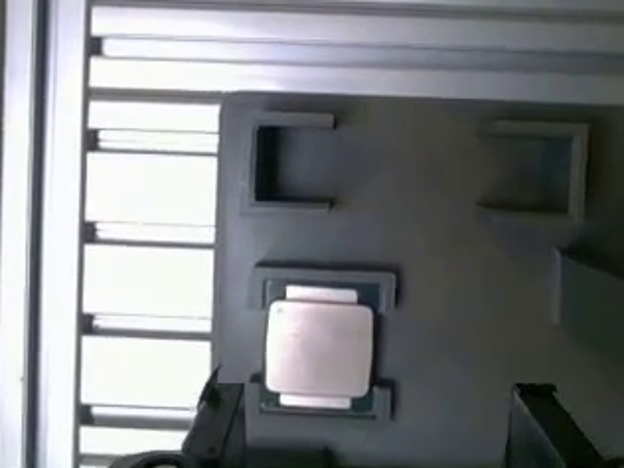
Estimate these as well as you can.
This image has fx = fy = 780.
What's the depth of the rail at <48, 83> in this frame (inches)? 13.1 in
From the camera, how far is the tray at <455, 243> (inches)? 12.8 in
What depth does the camera see the point at <8, 72> at (inches)? 12.9 in
Find the depth of the cpu at <320, 346>. I need it in inches. 12.4 in
Depth reading at the point at <64, 259> (inches)? 13.3 in
how far is it the rail at <48, 83> to the tray at <455, 243>
I need it in inches. 7.4 in
What distance is the point at <386, 172> from the camera at (inches)? 12.7 in
Can you tell how far the point at <170, 74> is from the camera (inches)? 12.9 in
